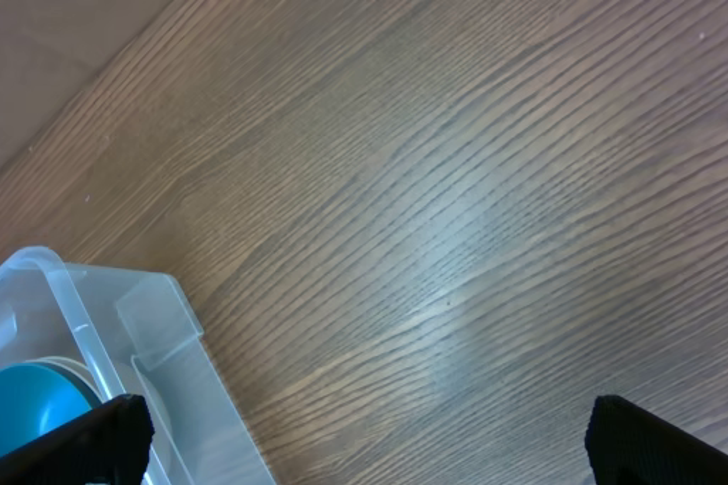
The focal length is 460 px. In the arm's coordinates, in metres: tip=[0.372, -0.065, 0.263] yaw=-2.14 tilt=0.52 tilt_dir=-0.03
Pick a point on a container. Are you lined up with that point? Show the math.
Container: at (118, 314)
Going straight down, the gripper lands at: (462, 303)
Error right in the picture ~ -0.329 m
Error up in the picture ~ -0.022 m
Picture right, in the arm's axes = (cos(yaw), sin(yaw)) = (cos(-2.14), sin(-2.14)) = (-0.539, -0.842)
Picture up, in the arm's axes = (-sin(yaw), cos(yaw)) = (0.842, -0.539)
Move = error right * picture right + error up * picture up = -0.329 * (-0.539, -0.842) + (-0.022) * (0.842, -0.539) = (0.159, 0.289) m
Target = tip + move = (0.372, -0.065) + (0.159, 0.289) = (0.531, 0.224) m
Length of the move = sqrt(0.159**2 + 0.289**2) = 0.330 m
Lined up (within 0.02 m)? 0.330 >= 0.02, so no
